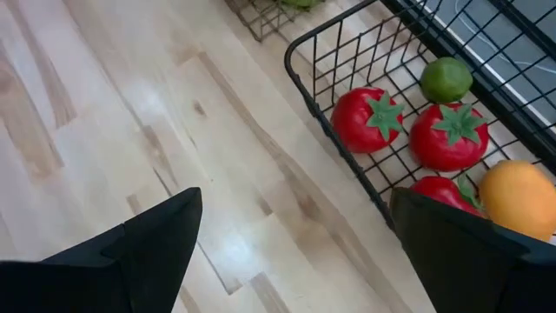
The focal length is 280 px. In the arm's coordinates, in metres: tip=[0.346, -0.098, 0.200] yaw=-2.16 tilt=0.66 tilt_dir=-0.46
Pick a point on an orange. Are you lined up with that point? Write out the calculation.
Orange: pixel (519, 199)
Going straight down, the gripper lands at: (304, 226)
Gap right in the picture: about 0.192 m
Gap up in the picture: about 0.020 m
Picture right, in the arm's axes = (cos(yaw), sin(yaw)) = (cos(-2.16), sin(-2.16)) = (-0.556, -0.831)
Picture up, in the arm's axes = (-sin(yaw), cos(yaw)) = (0.831, -0.556)
Move = gap right * picture right + gap up * picture up = 0.192 * (-0.556, -0.831) + 0.020 * (0.831, -0.556) = (-0.090, -0.171) m
Goal = tip + move = (0.346, -0.098) + (-0.090, -0.171) = (0.256, -0.269) m
Length of the move = sqrt((-0.090)^2 + (-0.171)^2) = 0.193 m
Lined up (within 0.02 m)? 0.193 >= 0.02, so no
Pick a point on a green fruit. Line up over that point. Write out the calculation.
Green fruit: pixel (447, 79)
Going straight down, the gripper lands at: (304, 226)
Gap right in the picture: about 0.155 m
Gap up in the picture: about 0.147 m
Picture right, in the arm's axes = (cos(yaw), sin(yaw)) = (cos(-2.16), sin(-2.16)) = (-0.556, -0.831)
Picture up, in the arm's axes = (-sin(yaw), cos(yaw)) = (0.831, -0.556)
Move = gap right * picture right + gap up * picture up = 0.155 * (-0.556, -0.831) + 0.147 * (0.831, -0.556) = (0.036, -0.211) m
Goal = tip + move = (0.346, -0.098) + (0.036, -0.211) = (0.382, -0.309) m
Length of the move = sqrt(0.036^2 + (-0.211)^2) = 0.214 m
Lined up before the move (within 0.02 m)? 0.214 >= 0.02, so no
